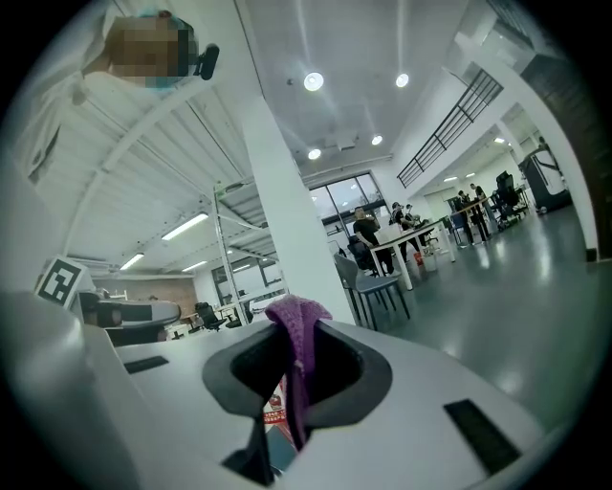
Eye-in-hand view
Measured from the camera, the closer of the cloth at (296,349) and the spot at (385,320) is the cloth at (296,349).
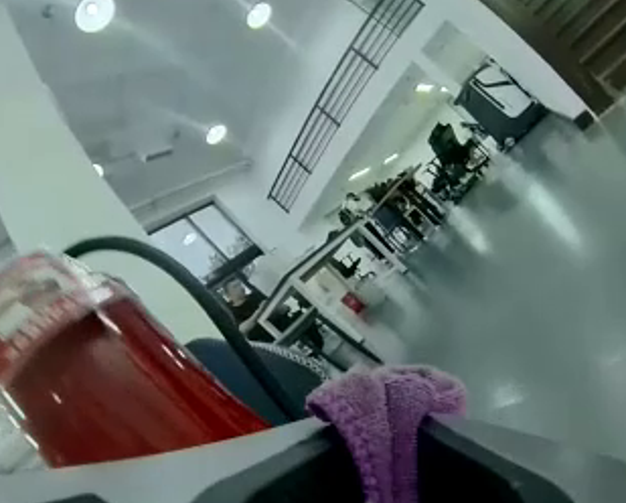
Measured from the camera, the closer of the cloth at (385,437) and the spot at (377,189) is the cloth at (385,437).
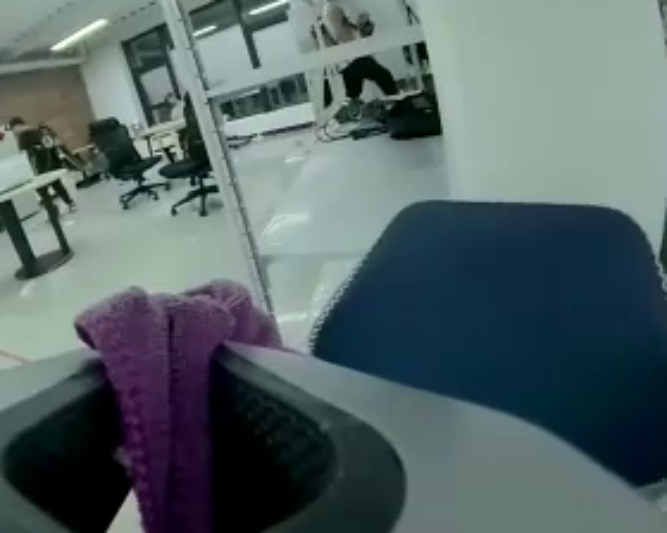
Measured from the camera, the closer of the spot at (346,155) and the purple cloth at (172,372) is the purple cloth at (172,372).
